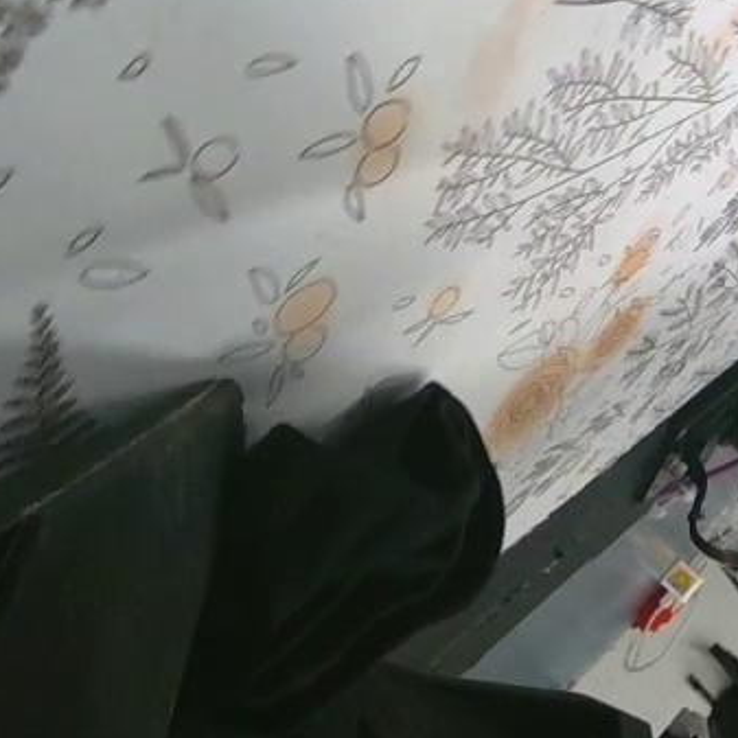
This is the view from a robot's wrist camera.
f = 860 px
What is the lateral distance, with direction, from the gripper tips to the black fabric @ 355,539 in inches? Left by 0.9 inches
